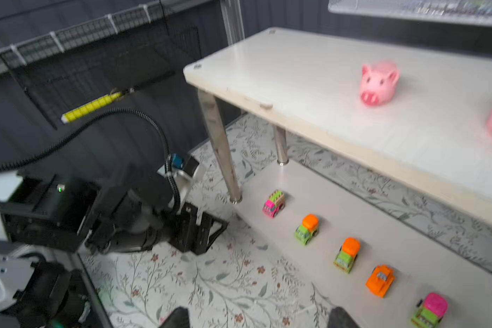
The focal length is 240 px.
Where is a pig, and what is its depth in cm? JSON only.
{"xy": [378, 82], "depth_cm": 20.8}
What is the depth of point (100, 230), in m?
0.296
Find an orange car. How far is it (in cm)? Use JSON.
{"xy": [382, 277], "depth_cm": 36.4}
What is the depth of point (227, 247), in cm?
54.9
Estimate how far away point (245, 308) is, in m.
0.455
